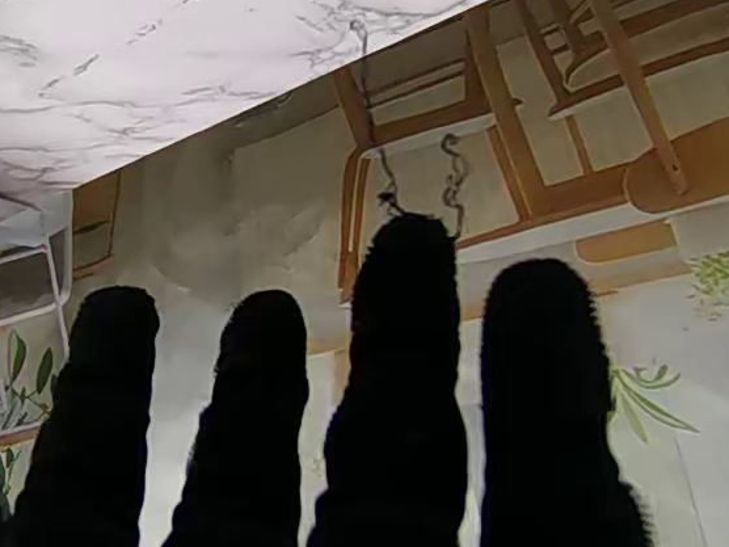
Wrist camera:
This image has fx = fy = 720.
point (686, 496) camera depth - 53.9 cm
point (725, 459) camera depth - 53.5 cm
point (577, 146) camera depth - 62.8 cm
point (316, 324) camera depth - 68.7 cm
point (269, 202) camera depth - 75.0 cm
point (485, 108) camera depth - 67.2 cm
